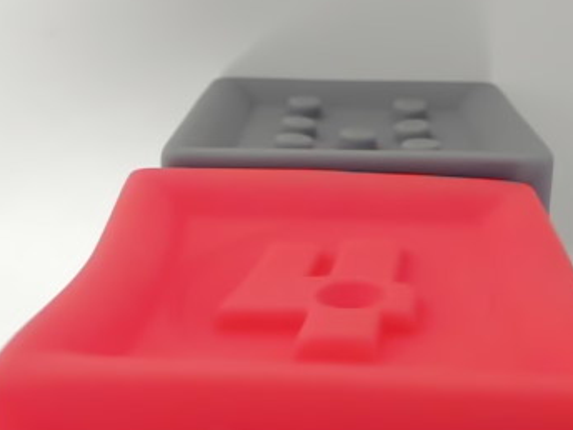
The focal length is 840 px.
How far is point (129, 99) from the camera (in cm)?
16.8
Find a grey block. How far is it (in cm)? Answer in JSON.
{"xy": [275, 124], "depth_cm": 14.4}
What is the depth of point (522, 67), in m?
0.164
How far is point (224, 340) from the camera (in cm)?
7.9
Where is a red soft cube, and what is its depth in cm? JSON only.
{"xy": [293, 374], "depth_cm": 7.0}
